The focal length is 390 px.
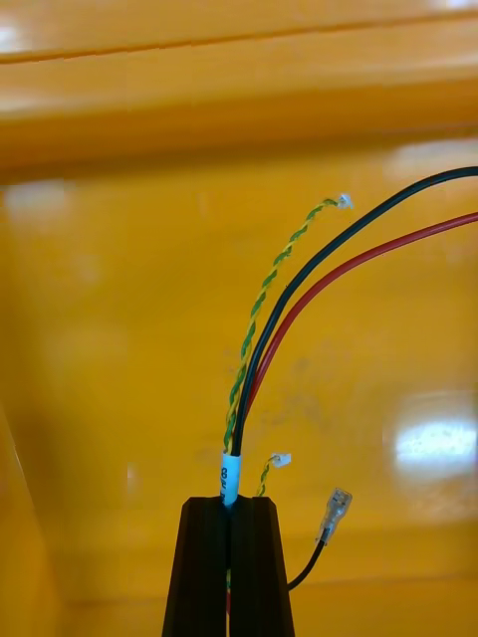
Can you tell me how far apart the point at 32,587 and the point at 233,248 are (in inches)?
9.00

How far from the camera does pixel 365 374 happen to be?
0.21m

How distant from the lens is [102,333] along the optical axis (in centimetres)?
20.0

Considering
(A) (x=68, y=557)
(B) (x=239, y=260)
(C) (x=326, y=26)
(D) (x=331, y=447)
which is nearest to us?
(C) (x=326, y=26)

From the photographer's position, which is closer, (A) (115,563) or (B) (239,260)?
(B) (239,260)

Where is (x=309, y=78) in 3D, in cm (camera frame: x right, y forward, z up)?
(2.2, 11.0, 6.8)

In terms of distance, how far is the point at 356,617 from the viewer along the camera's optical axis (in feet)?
0.79

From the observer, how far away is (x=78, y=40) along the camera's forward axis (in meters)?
0.11

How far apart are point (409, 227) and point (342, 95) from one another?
9.0cm

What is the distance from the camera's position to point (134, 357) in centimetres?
20.4

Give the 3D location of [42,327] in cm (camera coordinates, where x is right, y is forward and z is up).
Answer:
(-9.5, 19.9, -0.5)

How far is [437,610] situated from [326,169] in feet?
0.89

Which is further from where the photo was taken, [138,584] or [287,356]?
[138,584]

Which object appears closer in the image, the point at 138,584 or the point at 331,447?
the point at 331,447

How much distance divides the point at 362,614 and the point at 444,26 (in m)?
0.30

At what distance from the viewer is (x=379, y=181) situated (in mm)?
181

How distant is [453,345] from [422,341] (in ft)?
0.06

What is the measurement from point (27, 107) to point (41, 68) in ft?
0.04

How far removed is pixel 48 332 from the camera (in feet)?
0.65

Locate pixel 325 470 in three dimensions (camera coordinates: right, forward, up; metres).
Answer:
(0.055, 0.227, -0.088)

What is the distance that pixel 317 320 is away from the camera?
200mm

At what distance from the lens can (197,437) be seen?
219mm

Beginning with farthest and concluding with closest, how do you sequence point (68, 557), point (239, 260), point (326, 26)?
1. point (68, 557)
2. point (239, 260)
3. point (326, 26)
